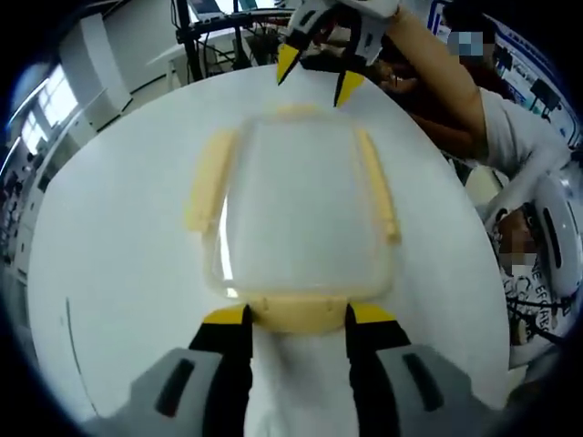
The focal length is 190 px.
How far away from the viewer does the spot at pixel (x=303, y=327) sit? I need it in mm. I'd estimate 109 millimeters.
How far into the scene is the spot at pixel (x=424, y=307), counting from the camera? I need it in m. 0.117 meters, roughly.
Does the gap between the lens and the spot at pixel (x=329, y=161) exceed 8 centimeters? Yes
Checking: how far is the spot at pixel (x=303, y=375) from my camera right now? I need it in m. The depth is 0.100 meters.
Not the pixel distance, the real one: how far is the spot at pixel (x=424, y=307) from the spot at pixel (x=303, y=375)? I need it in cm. Straight line: 10.7 centimeters.
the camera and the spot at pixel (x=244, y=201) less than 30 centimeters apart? Yes
